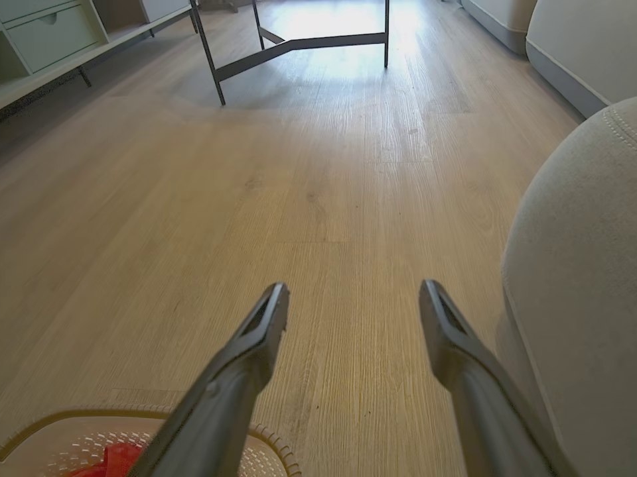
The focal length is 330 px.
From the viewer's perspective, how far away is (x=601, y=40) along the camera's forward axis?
758 mm

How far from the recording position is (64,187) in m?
0.972

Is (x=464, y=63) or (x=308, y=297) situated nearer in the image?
(x=308, y=297)

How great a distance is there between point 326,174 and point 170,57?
4.944 feet

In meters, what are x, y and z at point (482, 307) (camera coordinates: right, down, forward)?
(0.267, 0.112, 0.512)

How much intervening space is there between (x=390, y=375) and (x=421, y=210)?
0.378 metres

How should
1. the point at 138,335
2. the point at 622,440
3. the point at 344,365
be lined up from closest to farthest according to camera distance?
1. the point at 622,440
2. the point at 344,365
3. the point at 138,335

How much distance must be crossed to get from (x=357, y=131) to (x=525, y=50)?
928mm

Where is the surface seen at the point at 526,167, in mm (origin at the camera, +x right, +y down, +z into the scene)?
(513, -175, 764)

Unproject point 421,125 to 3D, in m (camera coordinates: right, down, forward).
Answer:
(0.314, -0.347, 0.981)

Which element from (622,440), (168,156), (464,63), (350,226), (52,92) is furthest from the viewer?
(52,92)

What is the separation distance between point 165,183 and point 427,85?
959mm

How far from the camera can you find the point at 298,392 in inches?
18.39

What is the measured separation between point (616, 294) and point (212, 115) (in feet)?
4.117

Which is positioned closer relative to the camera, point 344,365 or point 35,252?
point 344,365

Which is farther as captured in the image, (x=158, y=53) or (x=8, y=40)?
(x=158, y=53)

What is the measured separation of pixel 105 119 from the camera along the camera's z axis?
1296 millimetres

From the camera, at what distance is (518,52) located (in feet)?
4.325

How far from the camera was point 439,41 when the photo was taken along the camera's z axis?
61.54 inches

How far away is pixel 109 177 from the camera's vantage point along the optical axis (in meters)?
0.980

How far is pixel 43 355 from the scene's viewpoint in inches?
22.74

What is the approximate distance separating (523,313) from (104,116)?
154.2 cm

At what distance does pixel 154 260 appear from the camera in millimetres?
706
